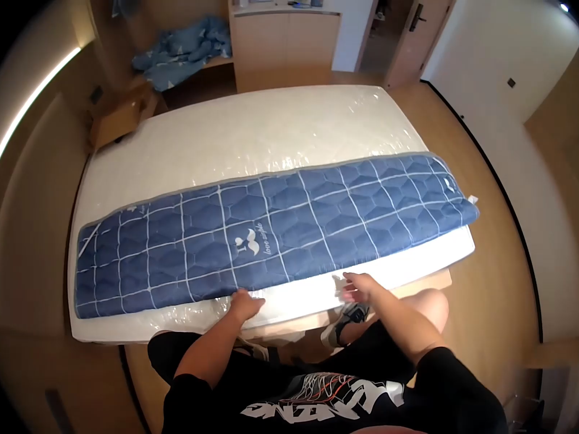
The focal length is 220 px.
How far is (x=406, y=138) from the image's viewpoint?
96.4cm

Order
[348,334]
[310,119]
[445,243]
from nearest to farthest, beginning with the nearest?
[348,334] < [445,243] < [310,119]

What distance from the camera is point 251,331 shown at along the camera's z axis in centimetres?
82.4

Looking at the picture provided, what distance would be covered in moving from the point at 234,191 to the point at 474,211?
1049 millimetres

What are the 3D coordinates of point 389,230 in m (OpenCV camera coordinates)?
(0.349, 0.045, 0.727)

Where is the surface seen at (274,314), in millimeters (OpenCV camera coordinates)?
(-52, 308, 661)

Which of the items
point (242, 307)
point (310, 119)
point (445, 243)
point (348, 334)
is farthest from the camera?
point (310, 119)

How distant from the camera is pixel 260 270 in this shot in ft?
2.168

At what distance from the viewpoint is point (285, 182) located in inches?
31.54

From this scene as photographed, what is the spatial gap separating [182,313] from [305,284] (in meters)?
0.423

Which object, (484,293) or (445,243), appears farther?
(484,293)

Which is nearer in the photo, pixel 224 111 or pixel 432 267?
pixel 432 267

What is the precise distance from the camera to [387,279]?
831 mm

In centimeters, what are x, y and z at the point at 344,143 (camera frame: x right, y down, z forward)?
(23.8, -32.8, 93.1)

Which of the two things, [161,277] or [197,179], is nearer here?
[161,277]

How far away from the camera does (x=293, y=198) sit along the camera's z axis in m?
0.778

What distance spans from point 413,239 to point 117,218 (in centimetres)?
113.2

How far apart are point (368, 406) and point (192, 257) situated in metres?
0.638

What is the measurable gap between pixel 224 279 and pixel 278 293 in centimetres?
17.6

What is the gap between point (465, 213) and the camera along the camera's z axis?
750mm

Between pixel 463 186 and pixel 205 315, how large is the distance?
6.527 ft

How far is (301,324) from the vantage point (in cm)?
83.8

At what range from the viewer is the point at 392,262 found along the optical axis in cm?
84.3
